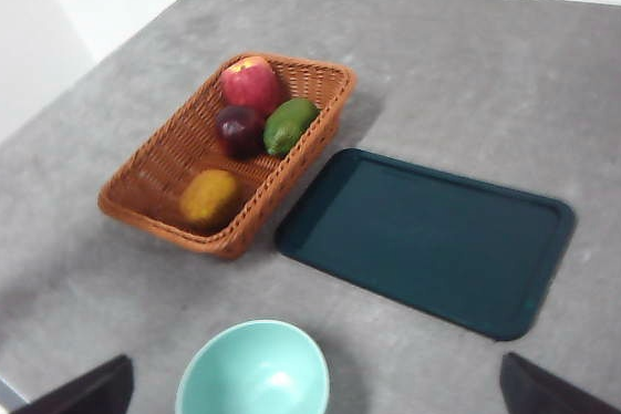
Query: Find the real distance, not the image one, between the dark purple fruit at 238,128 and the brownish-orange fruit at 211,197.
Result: 108 mm
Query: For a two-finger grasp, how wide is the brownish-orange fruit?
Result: 50 mm
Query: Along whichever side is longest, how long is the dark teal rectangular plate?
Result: 268 mm
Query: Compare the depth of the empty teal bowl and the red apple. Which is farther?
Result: The red apple
